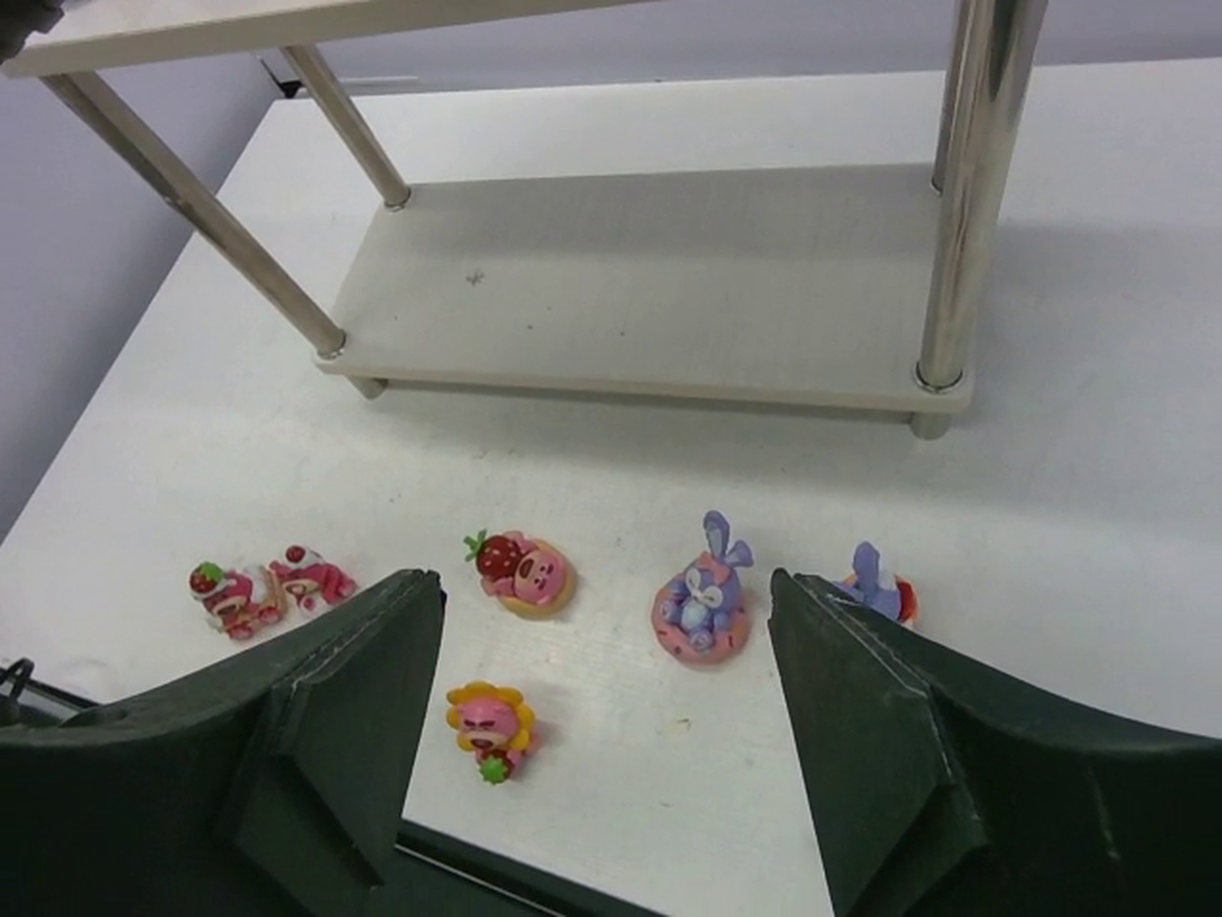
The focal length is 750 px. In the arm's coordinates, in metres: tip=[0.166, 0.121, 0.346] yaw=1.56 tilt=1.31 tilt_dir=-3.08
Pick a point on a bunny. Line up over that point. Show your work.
Bunny: pixel (707, 593)
Where the gripper would land: (752, 719)
Offset right in the picture ≈ -0.018 m
Offset up in the picture ≈ 0.071 m
Picture right, in the arm's axes = (cos(yaw), sin(yaw)) = (cos(1.56), sin(1.56)) = (0.011, 1.000)
Picture up, in the arm's axes = (-sin(yaw), cos(yaw)) = (-1.000, 0.011)
Move = offset right × picture right + offset up × picture up = -0.018 × (0.011, 1.000) + 0.071 × (-1.000, 0.011) = (-0.071, -0.017) m
New position = tip + move = (0.166, 0.121) + (-0.071, -0.017) = (0.095, 0.104) m
Length of the move = √((-0.071)² + (-0.017)²) = 0.073 m
Lined up to begin with (within 0.02 m)? 0.073 ≥ 0.02, so no
